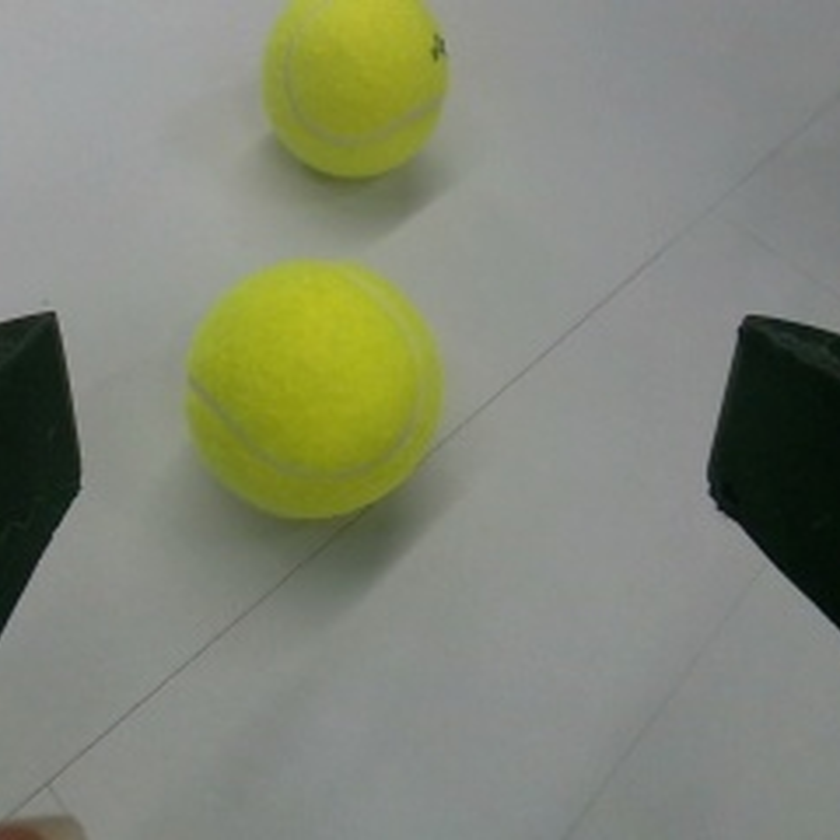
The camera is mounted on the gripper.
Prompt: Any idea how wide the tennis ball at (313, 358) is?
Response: 6.0cm.

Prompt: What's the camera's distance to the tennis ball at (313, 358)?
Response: 16.9cm.

